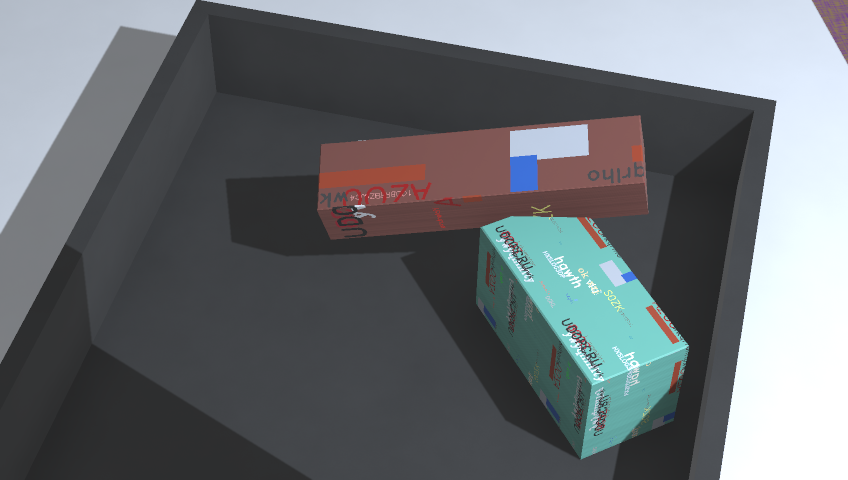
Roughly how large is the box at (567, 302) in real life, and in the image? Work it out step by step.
Physical size ≈ 15.3 cm
Edge pixels: (510, 217), (652, 429)
Size in the image = √((652 − 510)² + (429 − 217)²) = 255 px
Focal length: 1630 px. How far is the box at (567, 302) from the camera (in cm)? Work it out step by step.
Depth = focal length × physical size / size in the image = 1630 × 15.3 / 255 = 97.8 cm
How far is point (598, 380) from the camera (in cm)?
90.8
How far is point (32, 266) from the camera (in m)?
1.06
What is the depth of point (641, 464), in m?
0.96
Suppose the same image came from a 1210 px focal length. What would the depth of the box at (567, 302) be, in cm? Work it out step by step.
Depth = focal length × physical size / size in the image = 1210 × 15.3 / 255 = 72.6 cm
